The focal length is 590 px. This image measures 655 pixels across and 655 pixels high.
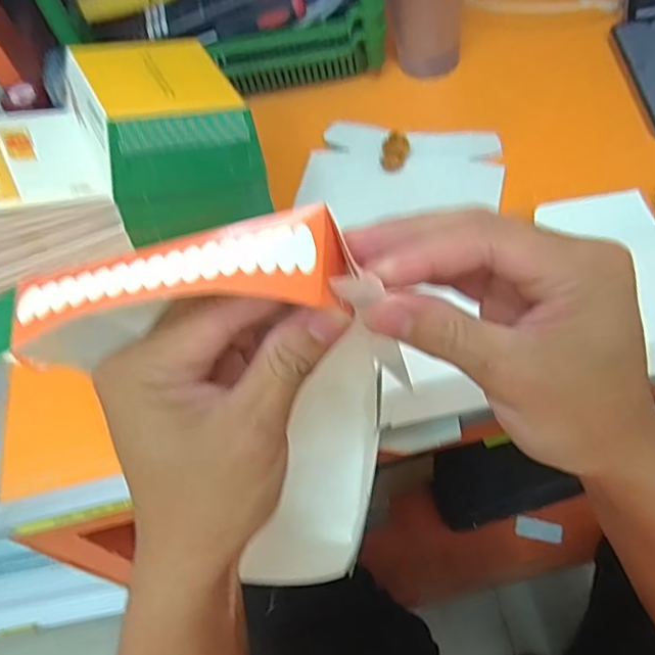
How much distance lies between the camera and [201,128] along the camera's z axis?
431 mm

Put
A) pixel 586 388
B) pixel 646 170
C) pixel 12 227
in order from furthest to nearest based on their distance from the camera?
pixel 646 170 > pixel 12 227 > pixel 586 388

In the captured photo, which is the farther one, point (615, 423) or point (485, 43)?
point (485, 43)

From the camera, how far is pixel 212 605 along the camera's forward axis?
24.8cm

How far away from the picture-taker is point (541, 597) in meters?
1.05

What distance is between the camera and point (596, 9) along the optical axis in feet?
2.03

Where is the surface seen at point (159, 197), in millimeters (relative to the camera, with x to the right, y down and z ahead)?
(-112, -86, 444)

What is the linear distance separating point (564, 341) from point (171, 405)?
0.457ft

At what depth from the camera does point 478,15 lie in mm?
637

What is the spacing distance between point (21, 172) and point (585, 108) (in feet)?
1.55

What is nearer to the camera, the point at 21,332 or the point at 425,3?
the point at 21,332

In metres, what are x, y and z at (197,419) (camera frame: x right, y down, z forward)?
(-0.044, 0.034, 0.213)

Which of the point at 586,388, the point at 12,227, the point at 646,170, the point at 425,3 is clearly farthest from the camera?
the point at 425,3

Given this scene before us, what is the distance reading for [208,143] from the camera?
1.440 feet

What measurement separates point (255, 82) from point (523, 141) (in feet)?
0.88

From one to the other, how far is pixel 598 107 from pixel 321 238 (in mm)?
471

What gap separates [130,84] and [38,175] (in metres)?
0.08

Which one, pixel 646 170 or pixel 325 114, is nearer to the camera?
pixel 646 170

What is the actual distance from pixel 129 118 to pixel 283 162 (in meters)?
0.21

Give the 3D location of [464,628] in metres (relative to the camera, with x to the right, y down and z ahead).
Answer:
(0.270, 0.598, 1.077)

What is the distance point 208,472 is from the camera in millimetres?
212

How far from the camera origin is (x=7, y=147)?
44.7 cm

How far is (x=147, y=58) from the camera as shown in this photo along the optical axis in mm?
458
